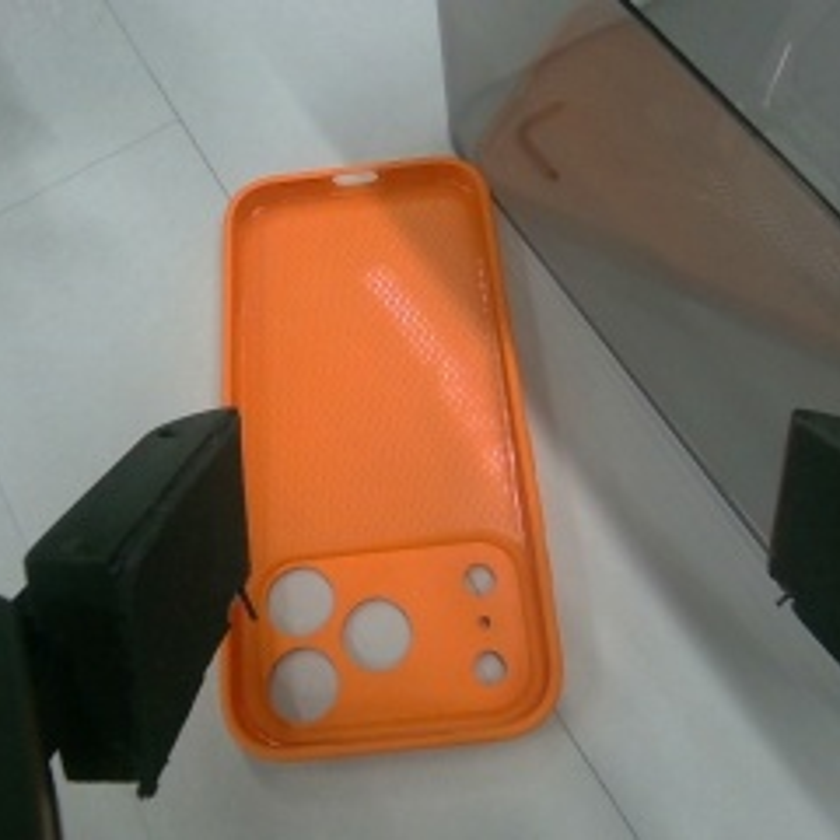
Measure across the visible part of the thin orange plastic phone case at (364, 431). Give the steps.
Physical size ≈ 15.5 cm
Endpoints: (337, 173), (398, 747)
Size in pixels = √((398 - 337)² + (747 - 173)²) = 577 px
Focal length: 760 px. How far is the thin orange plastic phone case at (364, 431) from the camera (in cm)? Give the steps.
Distance = focal length · physical size / size in pixels = 760 · 15.5 / 577 = 20.4 cm
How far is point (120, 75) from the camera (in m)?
0.24
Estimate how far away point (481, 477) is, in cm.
19.1
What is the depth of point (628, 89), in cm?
12.7
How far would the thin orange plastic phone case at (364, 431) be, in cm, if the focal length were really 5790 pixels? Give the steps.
Distance = focal length · physical size / size in pixels = 5790 · 15.5 / 577 = 155.5 cm
